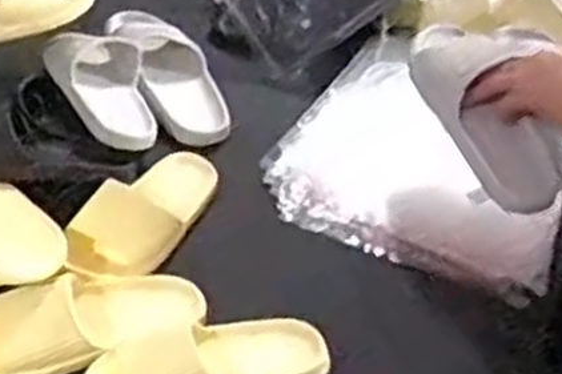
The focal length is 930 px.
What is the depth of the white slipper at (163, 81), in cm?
130.4
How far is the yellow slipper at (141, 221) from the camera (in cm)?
109.8
